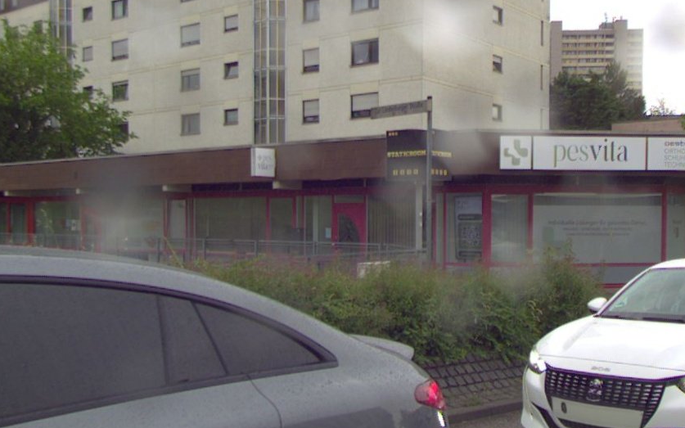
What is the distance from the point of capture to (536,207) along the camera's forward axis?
2171 centimetres

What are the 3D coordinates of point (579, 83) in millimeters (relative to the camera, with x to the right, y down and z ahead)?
(19486, -10342, 67968)

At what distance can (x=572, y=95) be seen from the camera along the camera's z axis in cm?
6845

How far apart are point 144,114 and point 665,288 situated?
49733mm

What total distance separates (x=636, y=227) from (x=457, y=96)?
73.4ft

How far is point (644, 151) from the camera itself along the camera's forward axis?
818 inches

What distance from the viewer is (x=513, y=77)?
4863cm

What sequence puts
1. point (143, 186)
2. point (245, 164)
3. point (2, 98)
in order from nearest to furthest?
point (245, 164) → point (143, 186) → point (2, 98)

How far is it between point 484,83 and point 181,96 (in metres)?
19.0

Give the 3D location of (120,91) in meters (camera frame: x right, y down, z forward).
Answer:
(-12.58, -6.67, 45.89)

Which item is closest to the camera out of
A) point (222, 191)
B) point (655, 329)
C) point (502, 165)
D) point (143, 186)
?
point (655, 329)

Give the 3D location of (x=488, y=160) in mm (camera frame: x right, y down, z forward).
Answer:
(3615, -1265, 20403)

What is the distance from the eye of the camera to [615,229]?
22030 mm

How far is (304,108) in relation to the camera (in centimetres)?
4552

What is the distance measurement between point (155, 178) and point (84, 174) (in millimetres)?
4123

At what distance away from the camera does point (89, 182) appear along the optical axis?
30.3 m

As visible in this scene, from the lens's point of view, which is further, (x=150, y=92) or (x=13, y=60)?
(x=150, y=92)

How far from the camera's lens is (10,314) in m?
2.24

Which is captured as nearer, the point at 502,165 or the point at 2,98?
the point at 502,165

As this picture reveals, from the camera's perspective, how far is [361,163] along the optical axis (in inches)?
890

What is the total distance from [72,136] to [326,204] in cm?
2345

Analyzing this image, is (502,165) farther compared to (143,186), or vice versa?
(143,186)

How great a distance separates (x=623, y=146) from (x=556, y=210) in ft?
7.68
